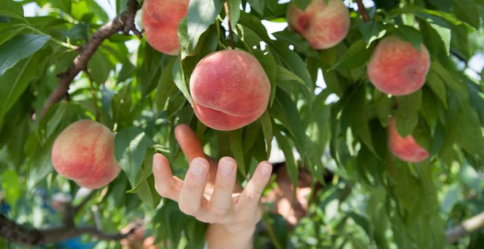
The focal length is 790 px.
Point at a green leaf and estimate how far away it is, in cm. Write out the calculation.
Position in the image: (429, 14)
Endpoints: (393, 9), (472, 28)
Span in the image = sqrt((472 - 393)^2 + (28 - 9)^2) = 81 px
Actual span: about 10.2 cm
Distance = focal length * actual span / span in the image = 790 * 10.2 / 81 = 99.5 cm
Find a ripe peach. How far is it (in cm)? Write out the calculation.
Position in the image: (229, 89)
Endpoints: (209, 126), (248, 54)
Span in the image = sqrt((248 - 209)^2 + (126 - 54)^2) = 82 px
Actual span: about 8.4 cm
Distance = focal length * actual span / span in the image = 790 * 8.4 / 82 = 80.9 cm
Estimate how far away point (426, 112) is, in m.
1.123
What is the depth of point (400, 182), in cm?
123.0
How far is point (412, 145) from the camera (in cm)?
116.0
